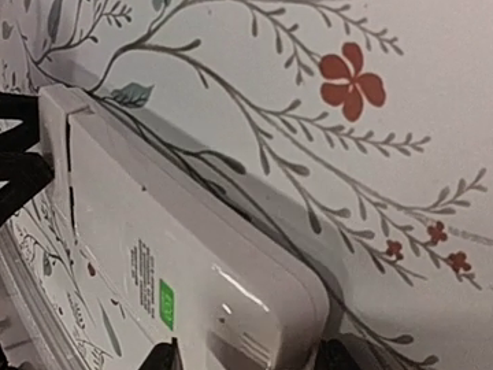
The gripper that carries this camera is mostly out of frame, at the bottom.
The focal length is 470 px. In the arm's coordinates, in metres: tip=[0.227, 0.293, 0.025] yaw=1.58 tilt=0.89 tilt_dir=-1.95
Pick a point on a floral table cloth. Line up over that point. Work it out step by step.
Floral table cloth: pixel (382, 14)
Going straight down, the gripper lands at: (245, 362)
Gap right in the image ≈ 0.023 m
Gap up in the image ≈ 0.072 m
Image right, in the arm's axes = (cos(yaw), sin(yaw)) = (cos(1.58), sin(1.58)) = (-0.009, 1.000)
Image up, in the arm's axes = (-sin(yaw), cos(yaw)) = (-1.000, -0.009)
Move = gap right · image right + gap up · image up = 0.023 · (-0.009, 1.000) + 0.072 · (-1.000, -0.009) = (-0.072, 0.022) m
New position = tip + move = (0.227, 0.293) + (-0.072, 0.022) = (0.155, 0.315) m
Length of the move = √((-0.072)² + 0.022²) = 0.075 m
Lined up before moving (within 0.02 m)? 0.075 ≥ 0.02, so no
